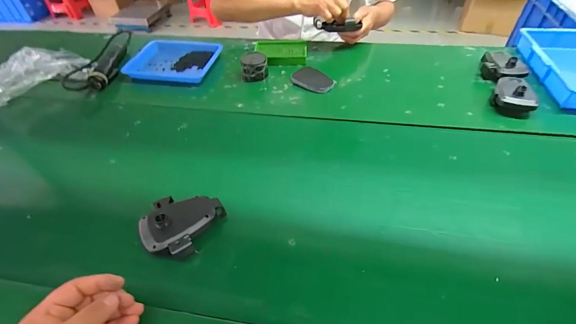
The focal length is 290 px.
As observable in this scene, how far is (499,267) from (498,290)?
0.04 metres

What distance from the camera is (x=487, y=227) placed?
1.719 feet

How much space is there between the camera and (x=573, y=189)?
0.47m

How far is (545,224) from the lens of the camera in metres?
0.48

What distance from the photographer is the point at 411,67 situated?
72.6cm

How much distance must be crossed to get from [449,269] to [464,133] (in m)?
0.25

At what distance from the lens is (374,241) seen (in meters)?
0.56

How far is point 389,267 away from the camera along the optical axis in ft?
1.81

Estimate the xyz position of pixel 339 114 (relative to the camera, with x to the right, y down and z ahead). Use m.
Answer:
(0.106, -0.099, 0.602)

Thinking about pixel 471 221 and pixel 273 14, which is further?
pixel 273 14

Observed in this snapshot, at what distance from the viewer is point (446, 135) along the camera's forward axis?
21.96 inches

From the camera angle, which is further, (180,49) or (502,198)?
(180,49)

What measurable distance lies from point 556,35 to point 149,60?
1033mm

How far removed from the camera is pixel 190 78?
0.73 metres

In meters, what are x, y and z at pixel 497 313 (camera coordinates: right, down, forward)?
(0.343, 0.249, 0.478)

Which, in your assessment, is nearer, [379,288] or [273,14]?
[379,288]

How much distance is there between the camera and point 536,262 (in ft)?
1.55

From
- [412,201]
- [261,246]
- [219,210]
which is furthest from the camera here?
[412,201]

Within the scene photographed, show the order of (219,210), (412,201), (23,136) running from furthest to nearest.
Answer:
(23,136), (412,201), (219,210)

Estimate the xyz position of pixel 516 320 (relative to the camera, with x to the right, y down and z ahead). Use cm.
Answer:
(36.2, 25.2, 46.2)

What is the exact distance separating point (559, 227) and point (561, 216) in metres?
0.02

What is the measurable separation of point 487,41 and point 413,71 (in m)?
1.86

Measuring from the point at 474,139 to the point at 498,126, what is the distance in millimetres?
61
